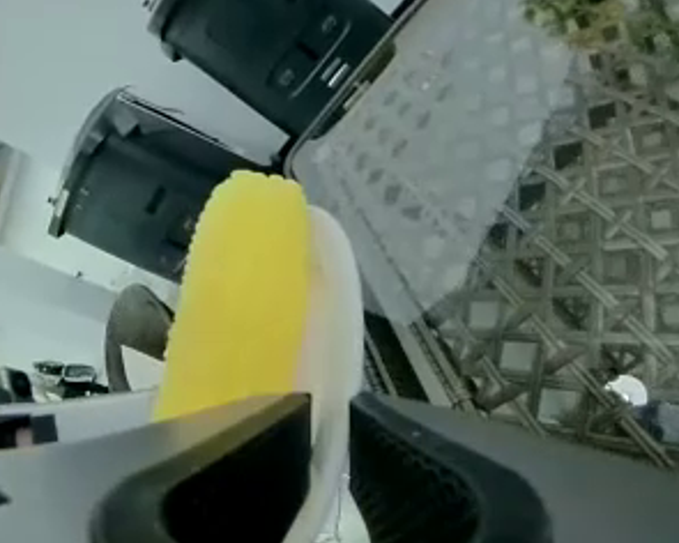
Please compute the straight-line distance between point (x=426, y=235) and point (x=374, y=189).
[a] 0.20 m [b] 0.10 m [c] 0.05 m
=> b
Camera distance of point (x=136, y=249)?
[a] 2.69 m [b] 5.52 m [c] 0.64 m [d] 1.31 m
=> d
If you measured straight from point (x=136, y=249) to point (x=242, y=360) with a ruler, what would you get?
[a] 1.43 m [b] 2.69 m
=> a
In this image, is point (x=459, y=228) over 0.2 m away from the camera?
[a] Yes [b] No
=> a
